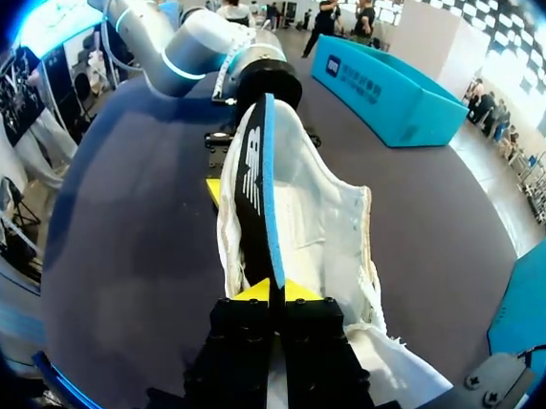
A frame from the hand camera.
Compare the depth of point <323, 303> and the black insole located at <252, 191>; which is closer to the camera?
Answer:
Closer: point <323, 303>
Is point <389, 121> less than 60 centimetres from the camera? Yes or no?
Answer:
yes
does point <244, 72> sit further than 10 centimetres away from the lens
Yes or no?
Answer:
yes
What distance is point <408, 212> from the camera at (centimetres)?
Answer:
Maybe 25.0 centimetres.
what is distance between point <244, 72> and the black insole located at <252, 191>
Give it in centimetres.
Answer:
About 14.1 centimetres apart.
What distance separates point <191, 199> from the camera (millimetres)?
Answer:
I'd estimate 230 millimetres.
